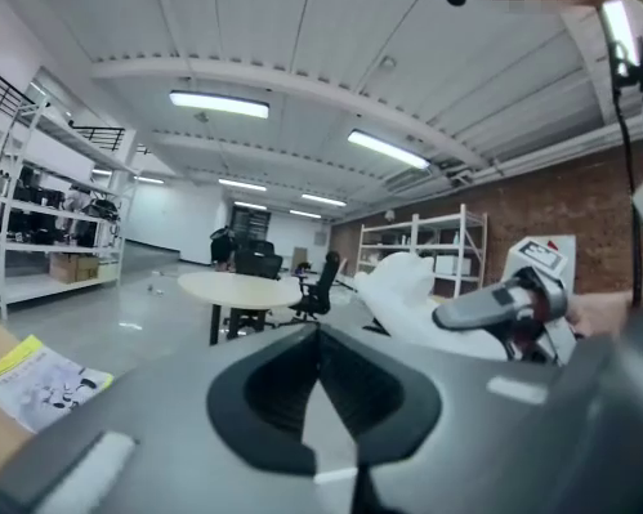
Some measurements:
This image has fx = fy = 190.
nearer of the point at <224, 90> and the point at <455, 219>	The point at <224, 90>
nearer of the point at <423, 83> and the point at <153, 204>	The point at <423, 83>
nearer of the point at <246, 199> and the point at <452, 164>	The point at <452, 164>
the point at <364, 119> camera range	2.05 m
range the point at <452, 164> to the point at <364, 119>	1.71 m
